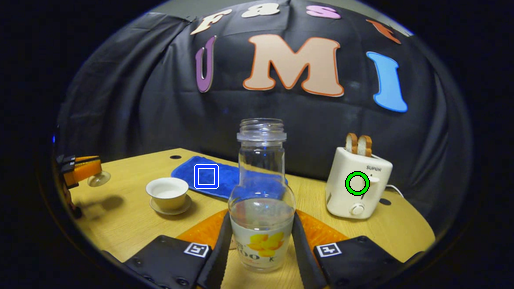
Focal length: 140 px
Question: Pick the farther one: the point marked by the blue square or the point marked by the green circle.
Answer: The point marked by the blue square.

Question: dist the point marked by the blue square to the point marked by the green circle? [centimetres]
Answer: 38.4 cm.

